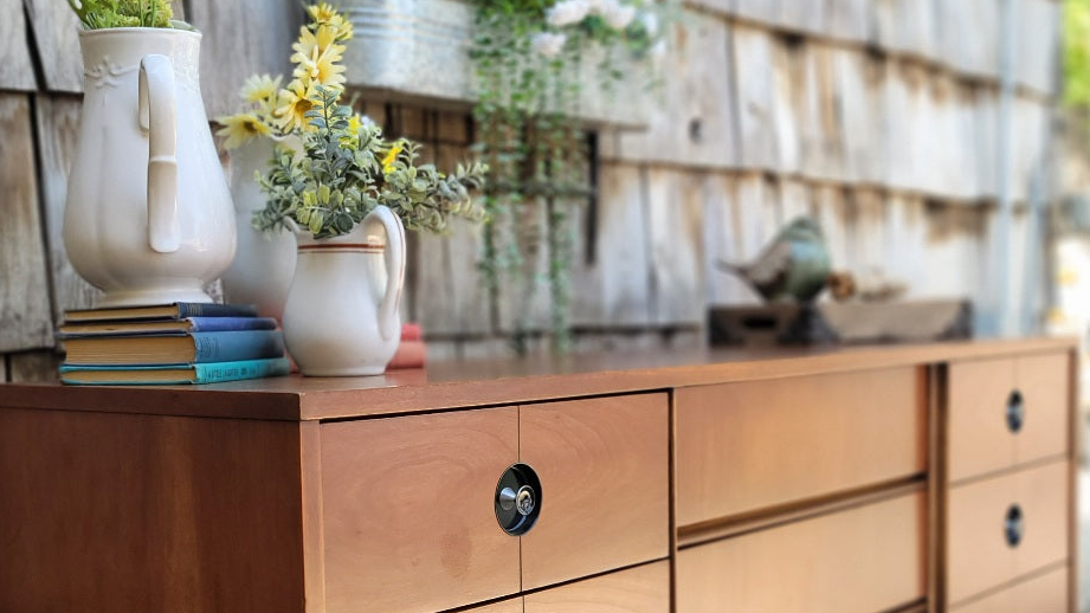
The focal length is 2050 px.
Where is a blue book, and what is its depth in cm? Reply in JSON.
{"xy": [173, 374], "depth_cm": 183.2}
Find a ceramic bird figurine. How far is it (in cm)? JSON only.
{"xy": [788, 264], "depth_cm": 280.4}
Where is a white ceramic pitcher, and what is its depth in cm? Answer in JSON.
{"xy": [147, 172], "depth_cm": 191.6}
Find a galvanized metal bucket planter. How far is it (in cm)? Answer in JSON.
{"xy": [440, 56], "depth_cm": 240.8}
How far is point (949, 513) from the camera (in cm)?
255.8
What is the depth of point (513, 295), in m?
2.751
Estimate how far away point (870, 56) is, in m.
3.663
